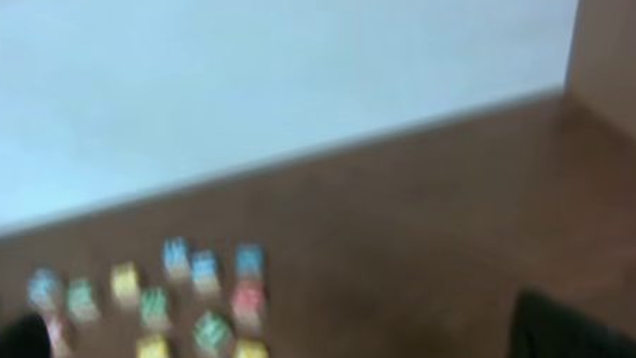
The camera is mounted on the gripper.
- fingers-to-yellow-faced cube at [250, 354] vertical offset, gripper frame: down: 0.29 m
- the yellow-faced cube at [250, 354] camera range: 0.46 m
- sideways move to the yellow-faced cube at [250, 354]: left: 0.02 m
